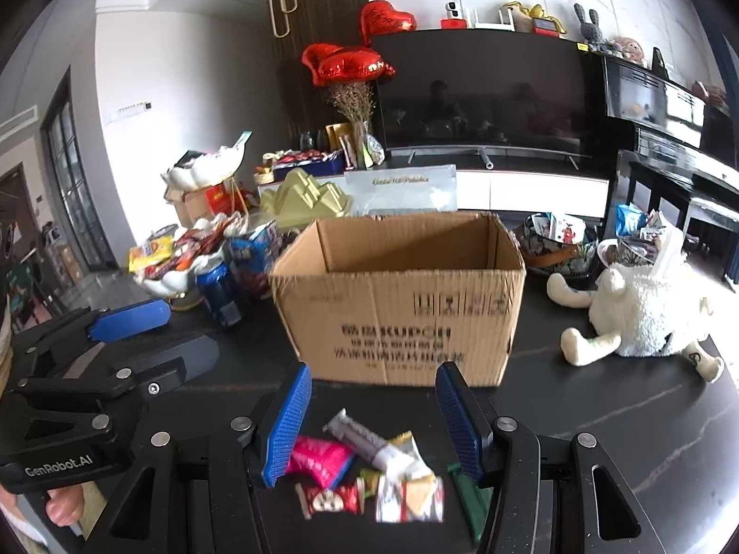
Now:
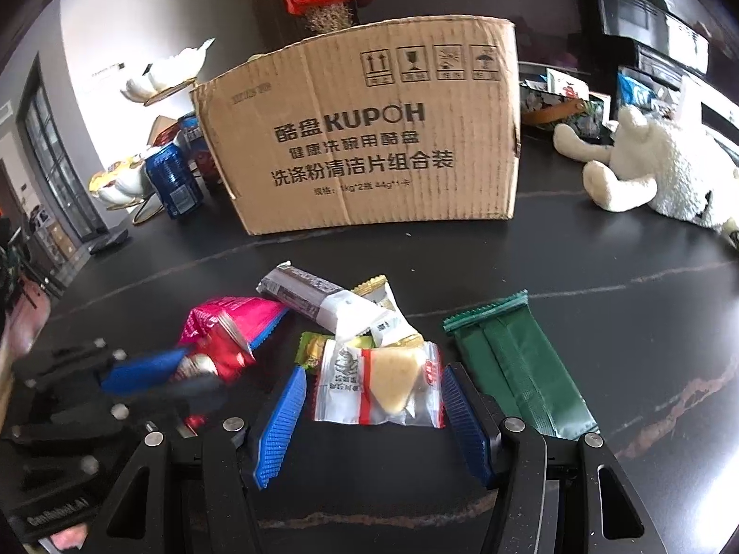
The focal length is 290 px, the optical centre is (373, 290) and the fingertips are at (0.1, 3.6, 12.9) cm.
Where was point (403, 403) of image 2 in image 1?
[424, 510]
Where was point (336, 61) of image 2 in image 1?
[395, 295]
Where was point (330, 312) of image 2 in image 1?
[382, 462]
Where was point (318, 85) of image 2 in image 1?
[379, 307]
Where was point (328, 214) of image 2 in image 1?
[373, 378]
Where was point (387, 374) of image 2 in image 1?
[416, 495]
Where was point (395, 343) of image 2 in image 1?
[419, 478]
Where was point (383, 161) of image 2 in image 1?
[417, 356]
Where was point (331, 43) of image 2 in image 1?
[393, 283]
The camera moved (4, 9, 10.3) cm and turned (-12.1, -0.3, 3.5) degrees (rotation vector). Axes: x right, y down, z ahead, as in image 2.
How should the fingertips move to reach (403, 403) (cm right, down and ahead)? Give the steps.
Match in image 1: (424, 510)
Lens distortion: too large to triangulate
Estimated depth ≈ 12.2 cm
Right of the camera ≈ 1.4 cm
Down from the camera ≈ 5.1 cm
From the fingertips = (right, down, depth) - fingertips = (1.4, 5.1, 12.2) - (0.1, 3.6, 12.9) = (1.3, 1.5, -0.7) cm
Between the fingers? maybe
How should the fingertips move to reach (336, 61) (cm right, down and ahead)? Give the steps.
Match in image 1: (395, 295)
Lens distortion: too large to triangulate
Estimated depth ≈ 13.3 cm
Right of the camera ≈ -2.2 cm
Down from the camera ≈ -13.8 cm
From the fingertips = (right, down, depth) - fingertips = (-2.2, -13.8, 13.3) - (0.1, 3.6, 12.9) = (-2.3, -17.4, 0.4) cm
Between the fingers? no
